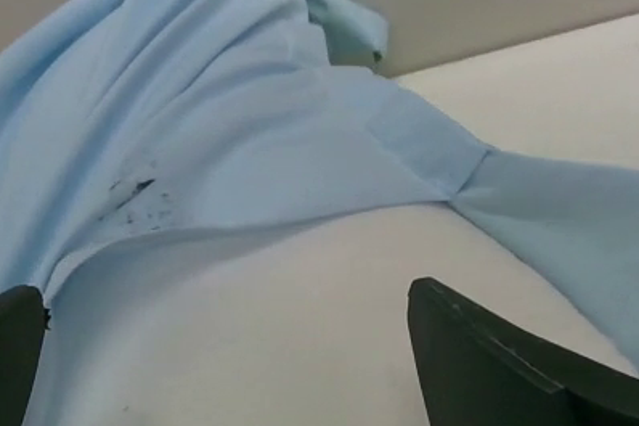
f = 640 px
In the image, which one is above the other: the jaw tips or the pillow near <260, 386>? In the image, the jaw tips are above the pillow near <260, 386>.
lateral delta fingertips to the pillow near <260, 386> Roughly 0.6 inches to the right for the pillow near <260, 386>.
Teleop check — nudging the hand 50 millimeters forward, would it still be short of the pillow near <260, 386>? Yes.
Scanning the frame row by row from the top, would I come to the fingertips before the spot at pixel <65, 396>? Yes.
